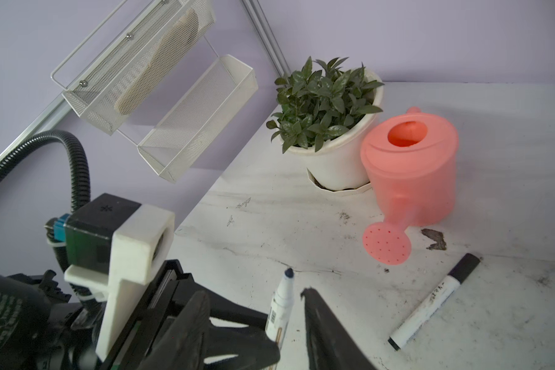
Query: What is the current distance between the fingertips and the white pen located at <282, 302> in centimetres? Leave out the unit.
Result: 4.0
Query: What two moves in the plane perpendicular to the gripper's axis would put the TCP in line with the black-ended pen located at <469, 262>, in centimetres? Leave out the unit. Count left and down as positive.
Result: [-25.3, 10.1]
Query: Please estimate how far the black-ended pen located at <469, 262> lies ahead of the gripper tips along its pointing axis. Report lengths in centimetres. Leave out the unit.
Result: 11.3
